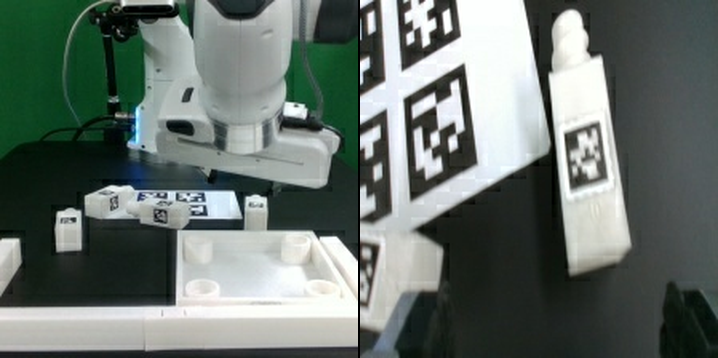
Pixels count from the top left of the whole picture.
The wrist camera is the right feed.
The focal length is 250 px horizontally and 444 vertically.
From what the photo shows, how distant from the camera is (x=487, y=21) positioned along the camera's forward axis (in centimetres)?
19.2

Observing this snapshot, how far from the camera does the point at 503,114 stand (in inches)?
6.93

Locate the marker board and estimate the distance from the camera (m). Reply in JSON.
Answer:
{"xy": [440, 96], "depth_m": 0.184}

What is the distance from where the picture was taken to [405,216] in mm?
170

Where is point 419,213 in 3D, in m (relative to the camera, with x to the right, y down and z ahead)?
(-0.081, 0.014, 0.169)

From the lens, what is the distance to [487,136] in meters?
0.174

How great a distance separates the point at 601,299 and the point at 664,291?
0.114 ft

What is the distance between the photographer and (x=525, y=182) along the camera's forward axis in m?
0.165

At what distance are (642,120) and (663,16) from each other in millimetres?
48

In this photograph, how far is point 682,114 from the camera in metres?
0.162

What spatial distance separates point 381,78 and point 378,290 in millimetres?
104

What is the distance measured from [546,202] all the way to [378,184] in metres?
0.118

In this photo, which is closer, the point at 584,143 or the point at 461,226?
the point at 584,143

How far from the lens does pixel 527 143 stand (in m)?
0.170

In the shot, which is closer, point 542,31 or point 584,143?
point 584,143

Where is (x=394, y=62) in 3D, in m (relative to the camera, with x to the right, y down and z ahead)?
(-0.113, -0.049, 0.195)

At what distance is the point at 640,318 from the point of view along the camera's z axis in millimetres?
142

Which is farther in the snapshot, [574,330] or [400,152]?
[400,152]
